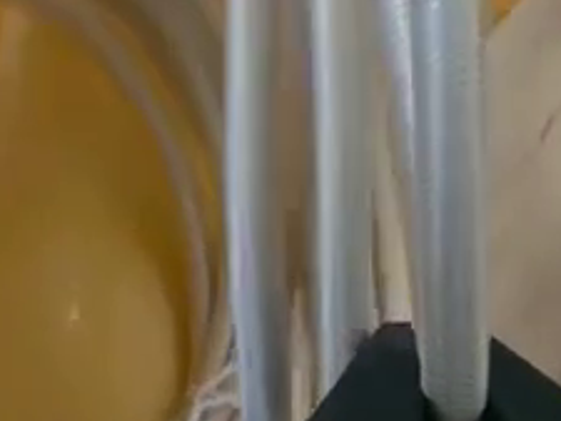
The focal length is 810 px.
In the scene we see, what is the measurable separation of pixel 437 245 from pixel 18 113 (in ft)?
0.525

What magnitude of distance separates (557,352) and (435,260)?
0.188 meters

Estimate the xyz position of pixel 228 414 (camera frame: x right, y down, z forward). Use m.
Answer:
(-0.013, 0.051, 0.205)

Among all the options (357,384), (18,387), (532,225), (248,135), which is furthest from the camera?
(532,225)

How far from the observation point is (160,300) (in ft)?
0.707

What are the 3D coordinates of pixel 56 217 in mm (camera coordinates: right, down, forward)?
(-56, 2, 214)

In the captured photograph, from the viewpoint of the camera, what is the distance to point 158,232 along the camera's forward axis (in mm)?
220

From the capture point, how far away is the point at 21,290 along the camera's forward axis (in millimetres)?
206

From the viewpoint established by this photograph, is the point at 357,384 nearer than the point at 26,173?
Yes

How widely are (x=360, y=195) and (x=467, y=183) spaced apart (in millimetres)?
32

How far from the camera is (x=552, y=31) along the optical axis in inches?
12.17

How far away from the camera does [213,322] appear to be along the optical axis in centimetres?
21.6

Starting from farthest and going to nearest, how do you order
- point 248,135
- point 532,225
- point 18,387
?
point 532,225 → point 18,387 → point 248,135

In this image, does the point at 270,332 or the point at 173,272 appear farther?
the point at 173,272

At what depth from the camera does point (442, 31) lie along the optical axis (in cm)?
8.1

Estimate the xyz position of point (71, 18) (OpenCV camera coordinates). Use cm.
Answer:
(-4.6, -4.3, 18.9)

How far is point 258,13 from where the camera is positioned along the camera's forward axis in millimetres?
122

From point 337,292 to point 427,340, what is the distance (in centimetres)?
3.2

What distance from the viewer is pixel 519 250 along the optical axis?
26.2cm

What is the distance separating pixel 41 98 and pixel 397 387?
0.159m

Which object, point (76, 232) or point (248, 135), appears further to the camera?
point (76, 232)

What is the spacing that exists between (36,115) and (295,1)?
115 mm

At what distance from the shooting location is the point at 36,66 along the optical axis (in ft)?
0.715
